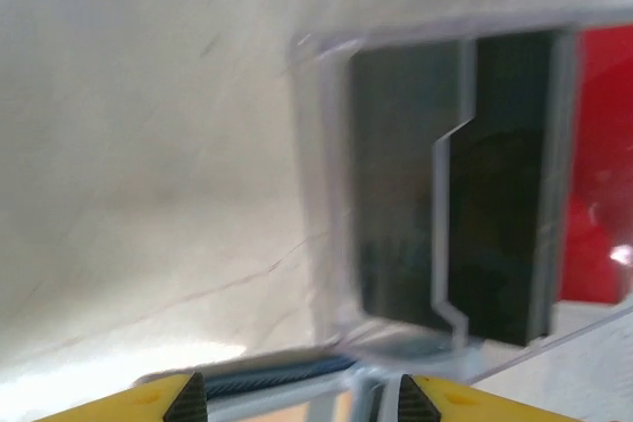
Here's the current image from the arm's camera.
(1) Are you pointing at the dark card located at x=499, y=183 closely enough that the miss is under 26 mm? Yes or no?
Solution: No
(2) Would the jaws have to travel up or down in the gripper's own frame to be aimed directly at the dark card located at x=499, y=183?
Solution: Up
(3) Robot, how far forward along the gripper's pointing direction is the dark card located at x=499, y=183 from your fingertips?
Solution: 4.5 cm
